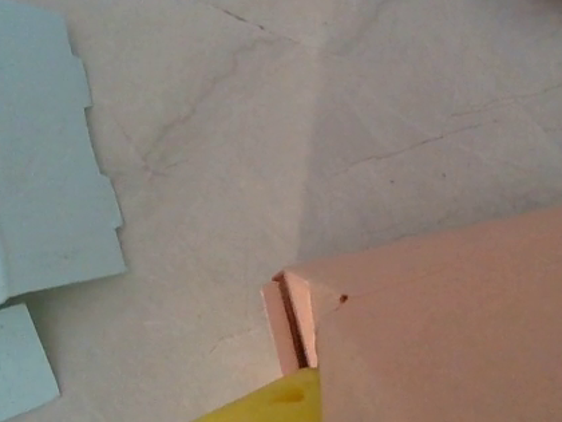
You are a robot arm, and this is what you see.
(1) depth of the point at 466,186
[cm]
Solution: 19.9 cm
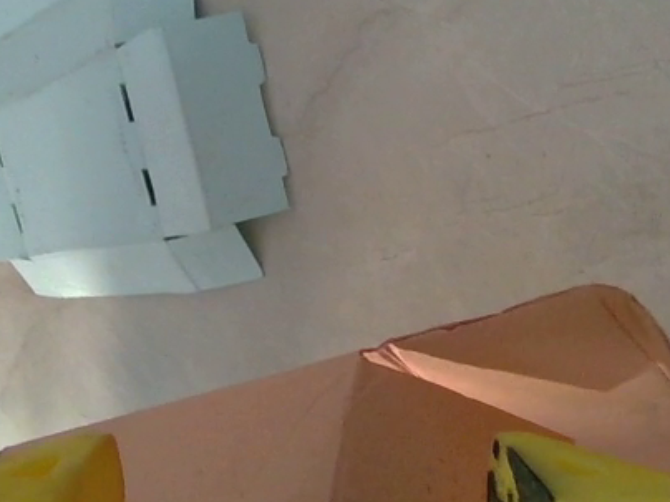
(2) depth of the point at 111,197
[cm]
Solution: 35.6 cm
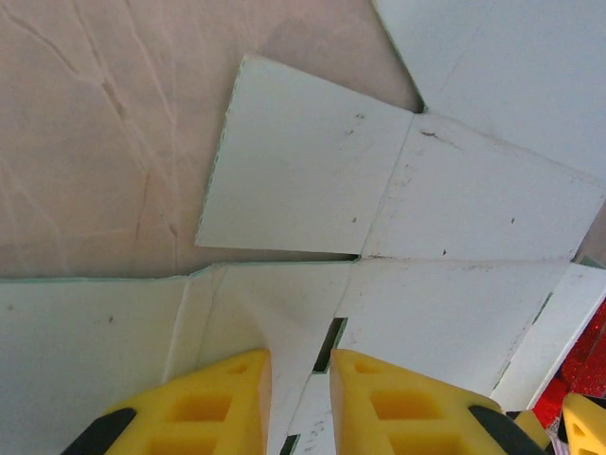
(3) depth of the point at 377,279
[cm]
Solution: 10.8 cm
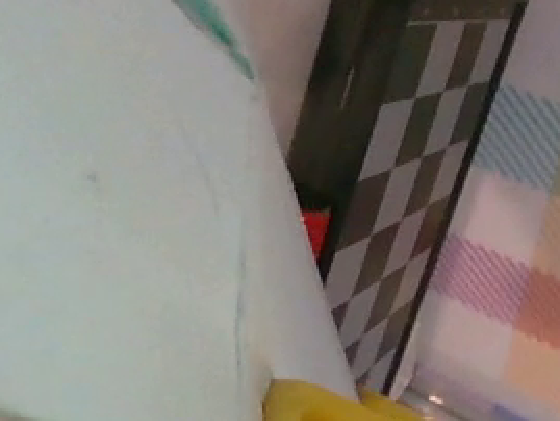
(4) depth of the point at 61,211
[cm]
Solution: 6.1 cm
